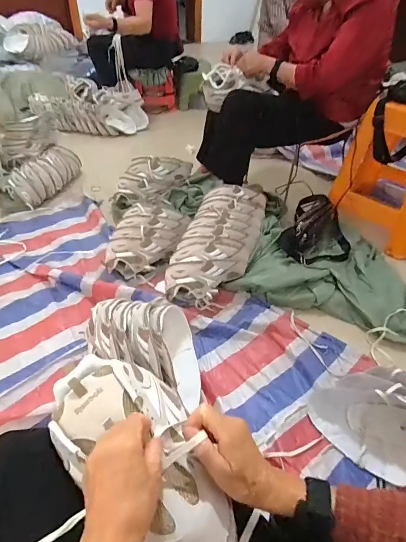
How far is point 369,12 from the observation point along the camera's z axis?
3.353 feet

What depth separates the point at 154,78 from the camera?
2.049 meters

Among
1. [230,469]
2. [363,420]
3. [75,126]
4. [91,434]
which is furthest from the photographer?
[75,126]

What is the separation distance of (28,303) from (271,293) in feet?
2.409

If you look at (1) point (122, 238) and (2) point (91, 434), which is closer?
(2) point (91, 434)

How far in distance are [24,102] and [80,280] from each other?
4.496 ft

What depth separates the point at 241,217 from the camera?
114.9 centimetres

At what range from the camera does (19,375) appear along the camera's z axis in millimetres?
848

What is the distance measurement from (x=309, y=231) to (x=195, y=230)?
1.262 feet

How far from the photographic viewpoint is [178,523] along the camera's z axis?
32.7 centimetres

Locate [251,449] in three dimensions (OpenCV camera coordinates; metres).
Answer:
(0.050, 0.184, 0.351)

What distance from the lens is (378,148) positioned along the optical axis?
1.173 m

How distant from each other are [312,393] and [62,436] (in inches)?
23.57

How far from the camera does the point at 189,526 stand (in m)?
0.326

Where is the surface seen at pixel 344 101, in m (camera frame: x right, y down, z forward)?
(0.499, -0.595, 1.197)

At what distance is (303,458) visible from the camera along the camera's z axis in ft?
2.432

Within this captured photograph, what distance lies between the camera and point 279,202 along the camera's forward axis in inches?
56.08

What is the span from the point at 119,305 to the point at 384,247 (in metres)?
0.956

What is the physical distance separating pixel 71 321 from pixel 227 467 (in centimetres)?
75.4

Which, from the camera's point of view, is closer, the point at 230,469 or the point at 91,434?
the point at 230,469

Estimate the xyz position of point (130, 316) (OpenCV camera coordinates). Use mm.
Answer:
(-174, 110, 820)

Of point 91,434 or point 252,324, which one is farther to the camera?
point 252,324

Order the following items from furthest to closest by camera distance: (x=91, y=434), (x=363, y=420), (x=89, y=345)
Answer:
1. (x=89, y=345)
2. (x=363, y=420)
3. (x=91, y=434)
